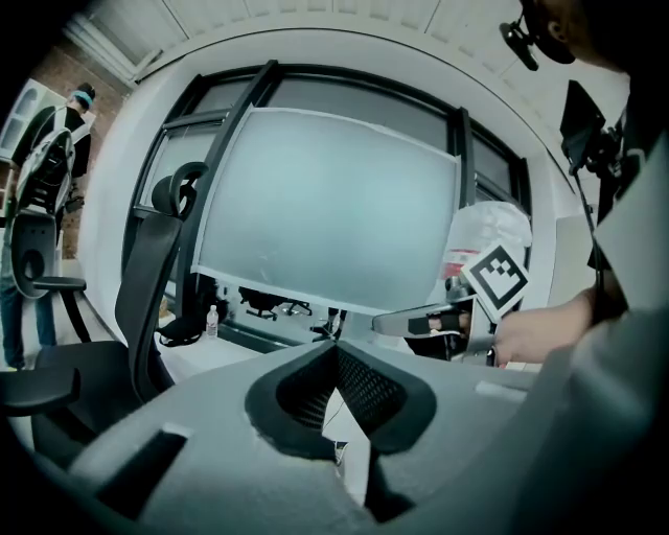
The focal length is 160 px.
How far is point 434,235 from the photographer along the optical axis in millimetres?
934

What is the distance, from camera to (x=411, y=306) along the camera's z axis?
3.120 feet

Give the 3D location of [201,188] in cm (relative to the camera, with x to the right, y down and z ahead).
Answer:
(-84.6, -48.2, 76.1)

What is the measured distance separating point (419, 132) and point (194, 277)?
6.466ft

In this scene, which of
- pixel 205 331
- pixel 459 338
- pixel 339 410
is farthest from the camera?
pixel 205 331

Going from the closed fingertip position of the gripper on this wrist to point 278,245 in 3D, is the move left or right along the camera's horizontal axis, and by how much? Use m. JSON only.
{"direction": "left", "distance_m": 0.346}

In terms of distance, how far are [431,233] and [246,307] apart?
1356 millimetres

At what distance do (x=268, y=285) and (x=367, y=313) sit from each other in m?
0.630

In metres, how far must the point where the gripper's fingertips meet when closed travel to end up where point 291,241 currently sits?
0.858

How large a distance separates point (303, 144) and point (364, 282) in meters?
0.969

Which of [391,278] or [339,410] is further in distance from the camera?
[391,278]

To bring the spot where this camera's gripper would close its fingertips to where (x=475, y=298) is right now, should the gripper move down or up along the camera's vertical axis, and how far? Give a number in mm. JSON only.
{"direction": "up", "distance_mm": 20}

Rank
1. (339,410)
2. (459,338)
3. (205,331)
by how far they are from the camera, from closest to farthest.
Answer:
1. (459,338)
2. (339,410)
3. (205,331)

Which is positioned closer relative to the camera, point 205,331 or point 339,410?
point 339,410

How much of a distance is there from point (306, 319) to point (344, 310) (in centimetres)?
26.8

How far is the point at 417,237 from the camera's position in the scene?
930 millimetres

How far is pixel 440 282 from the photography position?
45.5 centimetres

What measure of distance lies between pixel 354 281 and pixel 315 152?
2.813ft

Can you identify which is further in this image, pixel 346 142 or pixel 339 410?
pixel 346 142

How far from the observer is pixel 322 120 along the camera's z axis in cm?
86.8

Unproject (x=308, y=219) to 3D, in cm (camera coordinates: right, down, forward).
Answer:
(-15.6, -26.4, 89.9)

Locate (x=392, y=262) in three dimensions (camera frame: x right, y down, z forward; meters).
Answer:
(0.347, -0.013, 0.931)

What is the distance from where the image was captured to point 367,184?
0.900 m

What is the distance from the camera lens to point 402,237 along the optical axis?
92.6 cm

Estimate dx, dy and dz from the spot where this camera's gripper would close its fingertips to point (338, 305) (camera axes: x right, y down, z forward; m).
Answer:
(0.007, 0.192, 0.821)

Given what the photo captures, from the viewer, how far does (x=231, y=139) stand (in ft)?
2.698

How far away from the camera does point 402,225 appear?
0.921 metres
